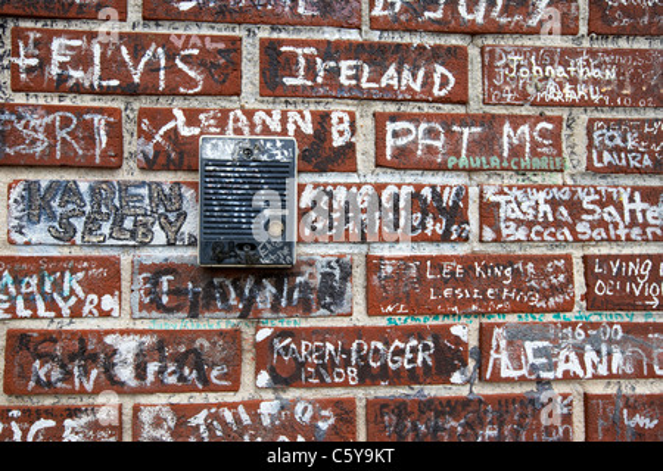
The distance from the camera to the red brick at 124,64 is 31 inches.
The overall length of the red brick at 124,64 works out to 8 inches.
